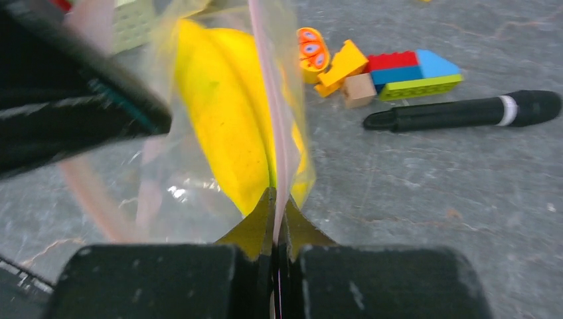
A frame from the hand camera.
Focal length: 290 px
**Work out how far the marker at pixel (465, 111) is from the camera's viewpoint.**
Its depth is about 34.3 cm.

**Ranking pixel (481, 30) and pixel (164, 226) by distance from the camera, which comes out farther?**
I'd go with pixel (481, 30).

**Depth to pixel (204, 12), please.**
38.7 cm, roughly.

